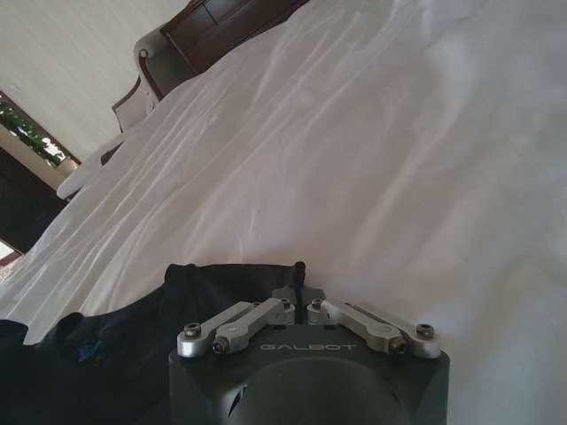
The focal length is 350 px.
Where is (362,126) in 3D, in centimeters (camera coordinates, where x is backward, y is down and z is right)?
(-33.0, -8.6, 7.9)

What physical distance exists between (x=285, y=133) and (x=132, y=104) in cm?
347.4

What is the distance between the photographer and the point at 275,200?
32.2cm

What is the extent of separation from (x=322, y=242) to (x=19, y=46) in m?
4.264

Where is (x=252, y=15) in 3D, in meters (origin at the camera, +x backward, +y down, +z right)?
(-2.474, -1.445, -0.193)

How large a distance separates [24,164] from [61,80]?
1535 mm

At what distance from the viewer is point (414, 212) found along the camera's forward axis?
0.752 ft

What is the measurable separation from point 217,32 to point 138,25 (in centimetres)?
98.2

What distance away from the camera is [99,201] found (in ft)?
2.458

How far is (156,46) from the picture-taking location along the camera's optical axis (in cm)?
254.5

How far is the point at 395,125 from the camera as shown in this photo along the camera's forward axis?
0.994 ft

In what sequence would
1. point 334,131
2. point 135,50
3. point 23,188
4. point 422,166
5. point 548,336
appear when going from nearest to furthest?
point 548,336, point 422,166, point 334,131, point 135,50, point 23,188

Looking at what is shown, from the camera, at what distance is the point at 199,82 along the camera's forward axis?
42.29 inches

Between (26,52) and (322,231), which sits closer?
(322,231)

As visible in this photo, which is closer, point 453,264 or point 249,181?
point 453,264

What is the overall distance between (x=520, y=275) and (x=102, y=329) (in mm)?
329

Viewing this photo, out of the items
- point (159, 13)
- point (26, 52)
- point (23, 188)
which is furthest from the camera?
point (23, 188)

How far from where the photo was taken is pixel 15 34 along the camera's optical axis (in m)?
3.208

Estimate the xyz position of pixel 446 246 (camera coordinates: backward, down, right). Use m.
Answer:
(-0.198, 0.018, 0.096)

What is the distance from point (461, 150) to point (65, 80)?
4.168 m

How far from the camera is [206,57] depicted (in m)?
2.701

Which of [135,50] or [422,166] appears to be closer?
[422,166]

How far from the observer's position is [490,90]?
0.257 metres
